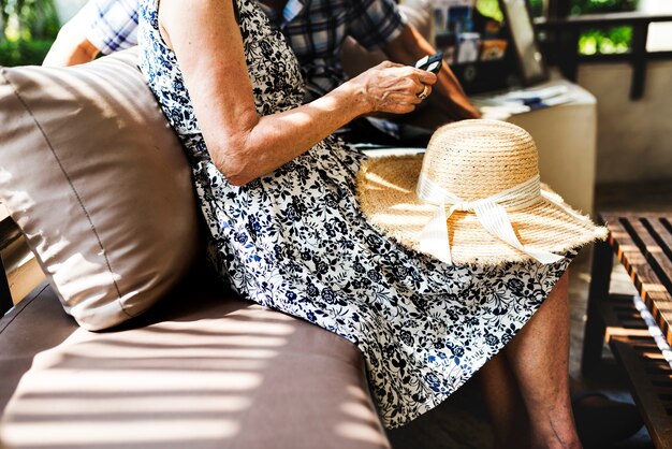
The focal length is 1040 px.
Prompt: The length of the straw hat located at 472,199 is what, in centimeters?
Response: 40.0 centimeters

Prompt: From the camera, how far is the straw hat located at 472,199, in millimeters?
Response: 1645 millimeters

